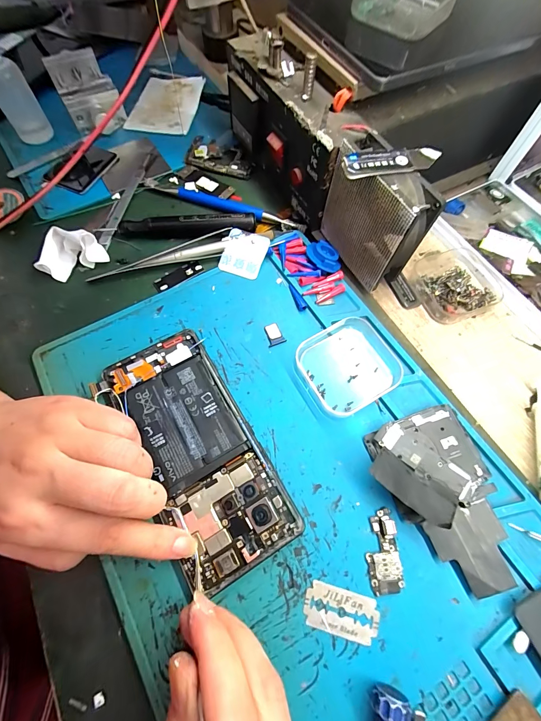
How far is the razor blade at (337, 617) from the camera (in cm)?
17.6
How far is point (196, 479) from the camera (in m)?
0.20
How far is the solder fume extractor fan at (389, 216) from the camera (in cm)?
23.8
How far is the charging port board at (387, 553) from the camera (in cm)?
18.9
